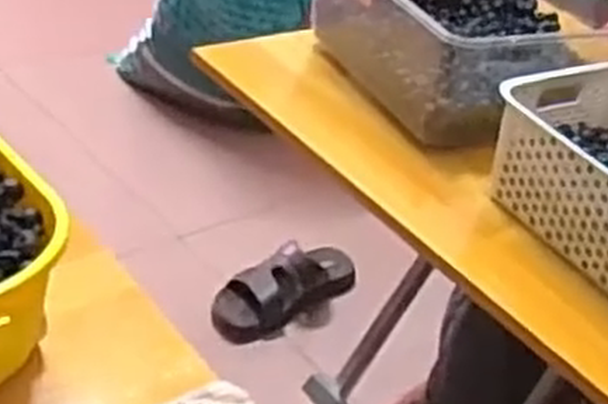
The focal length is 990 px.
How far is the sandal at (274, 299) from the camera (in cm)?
150.0
